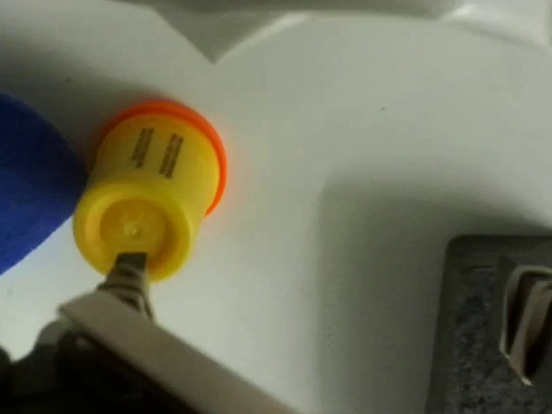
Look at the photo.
Question: In this photo, does point x=454, y=270 lie less than 0.1m from the point the shot was taken from?
Answer: nope

Question: Point x=403, y=279 or point x=537, y=303, farther from camera? Tell me briefly.
Answer: The farther one is point x=403, y=279.

Question: Is point x=42, y=80 farther from the camera than point x=42, y=307?
Answer: nope

Question: From the camera, how far is point x=133, y=208? Roughly is fine. Tell me briefly.
Answer: About 0.19m.

Question: How much distance separates the camera from point x=135, y=47? Roughly is fine. Tell me briefly.
Answer: 0.22m or so.

Question: If you measured straight from point x=537, y=303 to point x=403, y=279 with a ruler, what would you get? Roughly is fine. Tell me briefly.
Answer: Best guess: 0.11m.

